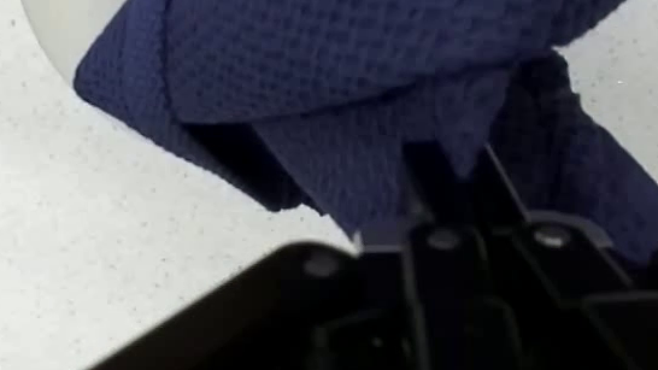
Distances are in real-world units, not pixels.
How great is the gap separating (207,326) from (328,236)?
425mm

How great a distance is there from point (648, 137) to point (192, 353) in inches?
17.90

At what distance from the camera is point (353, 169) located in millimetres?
173

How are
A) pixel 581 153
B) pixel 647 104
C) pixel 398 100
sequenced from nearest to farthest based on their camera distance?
pixel 398 100 < pixel 581 153 < pixel 647 104

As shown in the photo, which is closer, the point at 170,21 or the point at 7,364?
the point at 170,21

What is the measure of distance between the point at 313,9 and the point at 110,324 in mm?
453

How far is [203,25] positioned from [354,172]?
0.04 metres

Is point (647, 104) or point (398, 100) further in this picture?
point (647, 104)

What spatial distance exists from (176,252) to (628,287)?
44.0 cm

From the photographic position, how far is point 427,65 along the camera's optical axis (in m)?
0.14

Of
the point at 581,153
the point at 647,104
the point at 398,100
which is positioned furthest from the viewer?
the point at 647,104

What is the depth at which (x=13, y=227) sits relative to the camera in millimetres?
524

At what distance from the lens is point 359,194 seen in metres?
0.18

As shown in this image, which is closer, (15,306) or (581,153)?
(581,153)

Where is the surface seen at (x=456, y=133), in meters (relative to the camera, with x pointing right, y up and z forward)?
(0.022, 0.009, 0.156)

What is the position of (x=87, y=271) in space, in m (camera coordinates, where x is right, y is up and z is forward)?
(-0.149, -0.053, 0.542)

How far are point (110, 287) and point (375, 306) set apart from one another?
1.475 ft

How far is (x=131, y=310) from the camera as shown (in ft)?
1.83

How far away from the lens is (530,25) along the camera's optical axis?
0.14 metres

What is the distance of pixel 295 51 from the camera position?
0.500 ft

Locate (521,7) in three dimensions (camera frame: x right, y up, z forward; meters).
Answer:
(0.030, 0.028, 0.137)

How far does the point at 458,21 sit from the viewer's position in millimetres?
138

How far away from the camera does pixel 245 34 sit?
0.16 m
